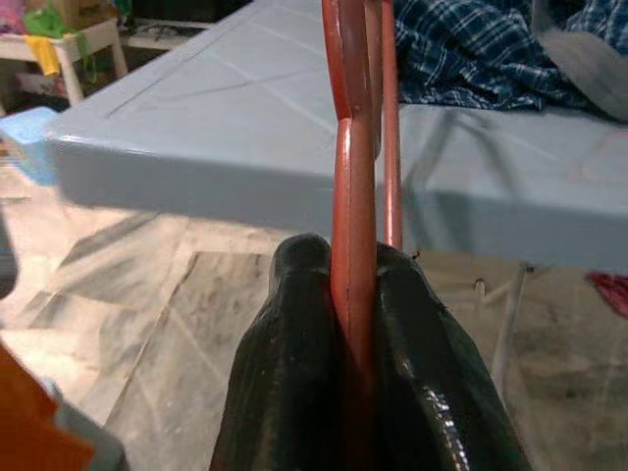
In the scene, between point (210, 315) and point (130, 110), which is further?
point (210, 315)

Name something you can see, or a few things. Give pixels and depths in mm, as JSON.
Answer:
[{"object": "bar", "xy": [353, 215], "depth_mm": 74}]

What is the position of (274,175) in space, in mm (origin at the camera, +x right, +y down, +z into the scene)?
(-24, -33, 222)

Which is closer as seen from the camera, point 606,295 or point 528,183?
point 528,183

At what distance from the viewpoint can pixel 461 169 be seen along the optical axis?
0.23 metres

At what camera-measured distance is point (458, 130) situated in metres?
0.27

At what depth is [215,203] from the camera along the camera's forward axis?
0.24 m

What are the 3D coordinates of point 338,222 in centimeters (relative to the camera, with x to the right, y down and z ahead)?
(0.4, -0.2, 7.5)

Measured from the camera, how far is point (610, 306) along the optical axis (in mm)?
1210

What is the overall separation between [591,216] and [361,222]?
19.7 centimetres

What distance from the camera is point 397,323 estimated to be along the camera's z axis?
61 mm

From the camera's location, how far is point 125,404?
2.849ft

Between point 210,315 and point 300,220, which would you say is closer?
point 300,220

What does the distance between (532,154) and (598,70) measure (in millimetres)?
116

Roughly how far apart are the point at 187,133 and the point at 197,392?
81.0 cm

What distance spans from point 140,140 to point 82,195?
52 millimetres

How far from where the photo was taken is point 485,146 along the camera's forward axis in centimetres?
25.3

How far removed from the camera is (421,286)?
69 mm
